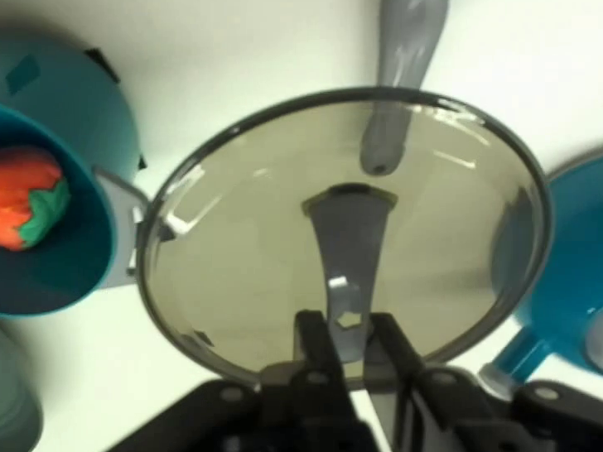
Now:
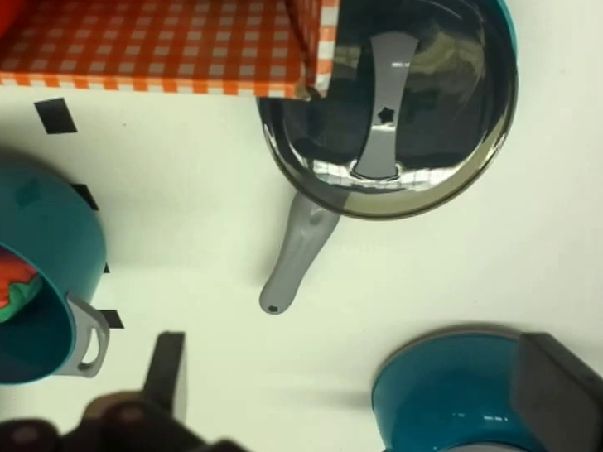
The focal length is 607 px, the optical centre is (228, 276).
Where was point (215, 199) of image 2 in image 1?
[261, 34]
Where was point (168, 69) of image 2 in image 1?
out of view
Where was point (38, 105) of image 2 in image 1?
out of view
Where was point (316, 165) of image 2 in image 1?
out of view
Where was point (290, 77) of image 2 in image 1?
out of view
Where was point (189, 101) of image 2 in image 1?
out of view
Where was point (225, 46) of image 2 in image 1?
out of view
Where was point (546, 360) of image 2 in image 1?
on the gripper
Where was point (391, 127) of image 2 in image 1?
out of view
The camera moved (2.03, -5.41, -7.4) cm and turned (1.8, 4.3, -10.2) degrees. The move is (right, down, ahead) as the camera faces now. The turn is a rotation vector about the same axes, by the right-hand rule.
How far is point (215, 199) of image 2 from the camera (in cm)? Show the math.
In image 1: (261, 34)
Lens distortion: small
Corrected for the turn = (261, 34) rotated by (-1.8, -4.3, 10.2) degrees = (256, 62)
Disparity in y = 62 - 199 = -137 px
Pixels from centre = 62 - 276 = -214 px
Depth = (focal length * move down - pixels from centre * move ahead) / disparity = (607 * (-5.41) - (-214) * (-7.4)) / (-137) = (-3283.87 - 1583.6) / (-137) = -4867.47 / (-137) = 35.5 cm
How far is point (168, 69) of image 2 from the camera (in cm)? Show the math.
In image 1: out of view, so can't triangulate
Depth by eye ~ 21.2 cm
